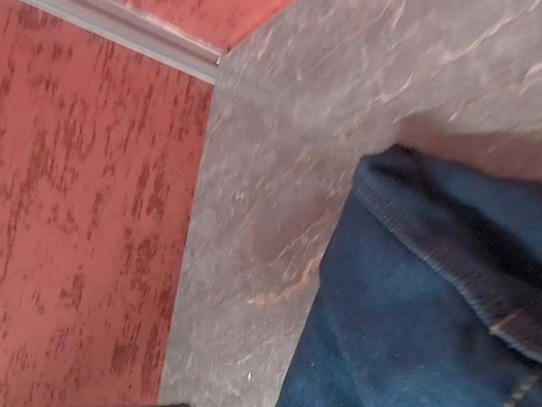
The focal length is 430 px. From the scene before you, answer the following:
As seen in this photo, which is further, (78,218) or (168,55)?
(168,55)

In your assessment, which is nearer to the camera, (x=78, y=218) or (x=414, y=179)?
(x=414, y=179)

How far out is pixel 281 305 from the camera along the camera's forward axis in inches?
15.24

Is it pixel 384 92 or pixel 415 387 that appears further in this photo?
pixel 384 92

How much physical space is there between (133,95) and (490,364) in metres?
0.643

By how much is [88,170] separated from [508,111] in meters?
0.562

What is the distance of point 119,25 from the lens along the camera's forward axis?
0.661 metres

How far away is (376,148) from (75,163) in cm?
46.1

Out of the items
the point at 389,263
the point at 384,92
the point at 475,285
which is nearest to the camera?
the point at 475,285

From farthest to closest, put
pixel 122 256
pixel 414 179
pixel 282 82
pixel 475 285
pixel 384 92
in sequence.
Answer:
pixel 122 256
pixel 282 82
pixel 384 92
pixel 414 179
pixel 475 285

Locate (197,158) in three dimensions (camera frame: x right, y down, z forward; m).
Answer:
(-0.106, -0.064, 0.723)

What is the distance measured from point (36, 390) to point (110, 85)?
379 millimetres

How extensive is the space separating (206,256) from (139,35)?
31.5 centimetres

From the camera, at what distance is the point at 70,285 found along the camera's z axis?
24.65 inches

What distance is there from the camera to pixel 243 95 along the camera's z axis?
1.858 ft

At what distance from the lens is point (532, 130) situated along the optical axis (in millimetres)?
205

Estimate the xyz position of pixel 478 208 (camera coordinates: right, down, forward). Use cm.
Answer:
(9.4, 0.2, 18.3)

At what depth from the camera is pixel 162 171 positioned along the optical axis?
27.43 inches

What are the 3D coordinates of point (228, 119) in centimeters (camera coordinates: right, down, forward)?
(-4.8, -10.1, 59.4)

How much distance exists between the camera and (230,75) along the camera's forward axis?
2.038ft

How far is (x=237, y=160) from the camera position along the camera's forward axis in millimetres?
539

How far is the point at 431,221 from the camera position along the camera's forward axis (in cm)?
18.7

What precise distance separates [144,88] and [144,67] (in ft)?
0.093
